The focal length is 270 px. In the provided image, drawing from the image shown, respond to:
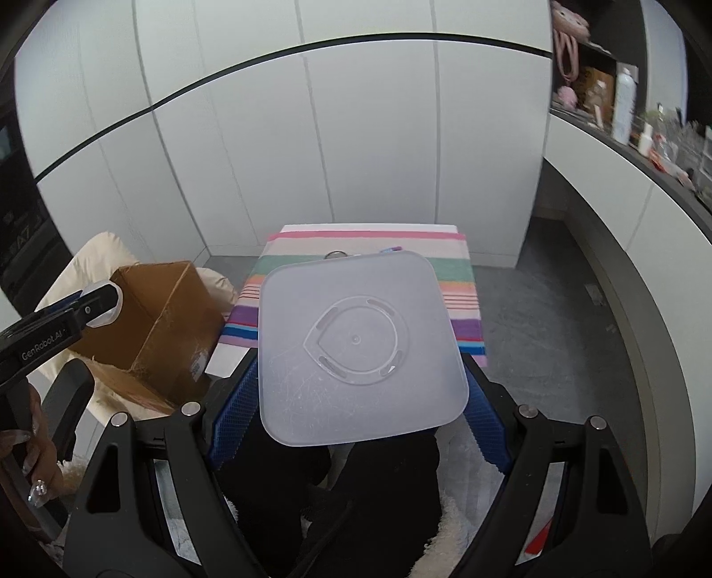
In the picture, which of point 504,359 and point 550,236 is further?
point 550,236

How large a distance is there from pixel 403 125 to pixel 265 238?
3.000 ft

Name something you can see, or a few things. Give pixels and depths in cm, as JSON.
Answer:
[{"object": "square frosted plastic lid", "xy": [361, 347], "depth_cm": 10.6}]

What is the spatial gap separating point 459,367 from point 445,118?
996mm

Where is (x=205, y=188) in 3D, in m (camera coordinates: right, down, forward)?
(-0.802, -0.493, 1.236)

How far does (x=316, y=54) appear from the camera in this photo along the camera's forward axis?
72.4 centimetres

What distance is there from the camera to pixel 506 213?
3.398 feet

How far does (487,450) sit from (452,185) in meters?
1.096

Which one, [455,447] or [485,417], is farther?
[455,447]

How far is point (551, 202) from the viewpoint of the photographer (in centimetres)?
144.2

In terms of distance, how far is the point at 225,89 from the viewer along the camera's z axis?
845 millimetres

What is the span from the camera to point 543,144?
2.548 ft

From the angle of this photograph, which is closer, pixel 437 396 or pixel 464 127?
pixel 437 396

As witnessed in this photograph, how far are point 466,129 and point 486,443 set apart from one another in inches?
40.94

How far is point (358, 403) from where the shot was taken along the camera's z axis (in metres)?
0.096

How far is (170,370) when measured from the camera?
0.398 metres

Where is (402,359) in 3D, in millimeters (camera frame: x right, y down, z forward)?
(18, 31, 103)

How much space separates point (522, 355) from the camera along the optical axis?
901mm
